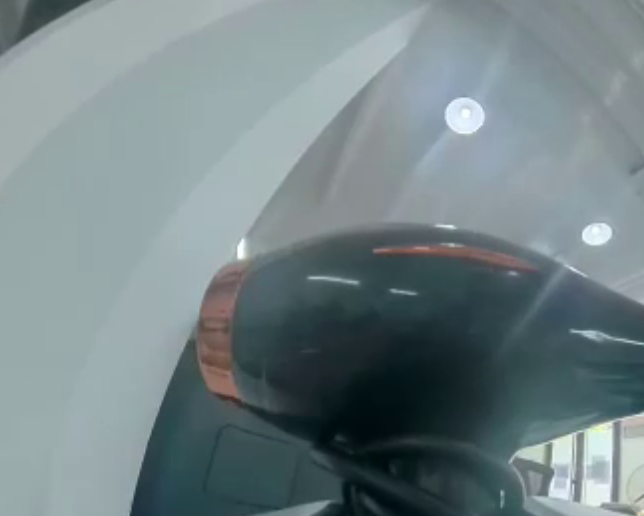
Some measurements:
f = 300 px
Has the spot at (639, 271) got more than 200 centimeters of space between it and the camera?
yes
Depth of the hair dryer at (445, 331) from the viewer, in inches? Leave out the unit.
3
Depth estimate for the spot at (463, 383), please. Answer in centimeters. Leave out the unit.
8
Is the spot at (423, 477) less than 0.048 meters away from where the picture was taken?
no
